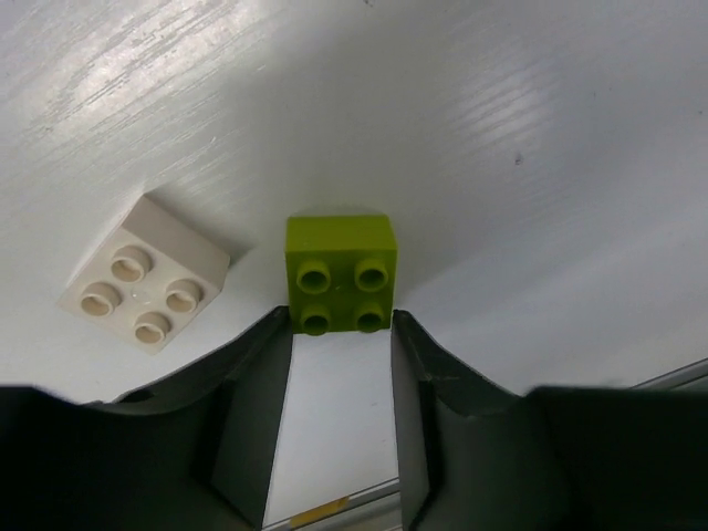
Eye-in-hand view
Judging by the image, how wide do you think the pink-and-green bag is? I'd need a view that shows the pink-and-green bag, and this one doesn't.
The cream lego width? 0.031m
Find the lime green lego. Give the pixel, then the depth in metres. column 340, row 260, 0.125m
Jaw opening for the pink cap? I can't see the pink cap here.
